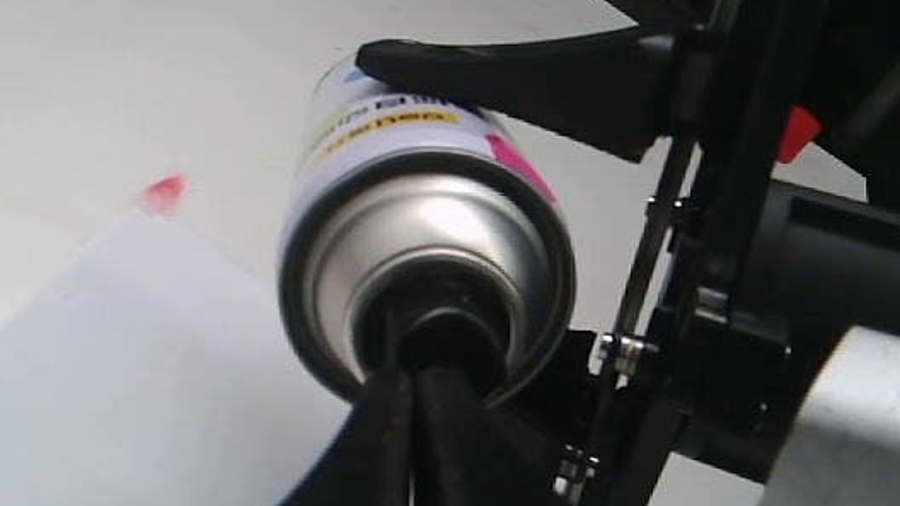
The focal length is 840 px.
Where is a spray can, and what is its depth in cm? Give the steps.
Position in the image: (421, 213)
Edge pixels: (288, 214), (574, 279)
Size in pixels = √((574 - 288)² + (279 - 214)²) = 293 px
Physical size ≈ 5.9 cm
Depth = focal length × physical size / size in pixels = 840 × 5.9 / 293 = 16.9 cm
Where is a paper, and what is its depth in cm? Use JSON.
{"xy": [142, 414], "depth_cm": 30.8}
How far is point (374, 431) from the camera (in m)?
0.095
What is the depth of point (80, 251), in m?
0.343
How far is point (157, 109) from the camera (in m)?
0.413
